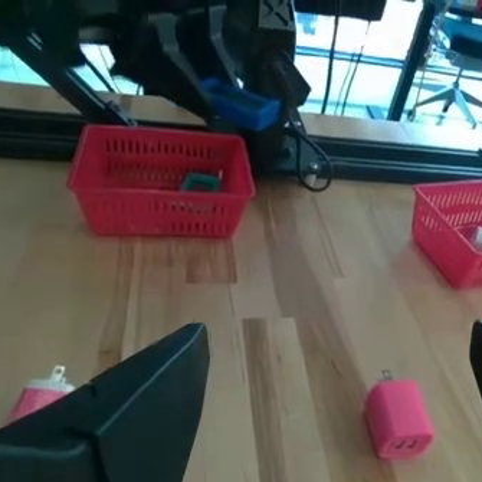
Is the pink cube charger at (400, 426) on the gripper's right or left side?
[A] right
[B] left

A

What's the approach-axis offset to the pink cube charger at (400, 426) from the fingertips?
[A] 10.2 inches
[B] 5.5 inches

B

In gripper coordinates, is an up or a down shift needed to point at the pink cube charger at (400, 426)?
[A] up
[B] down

B

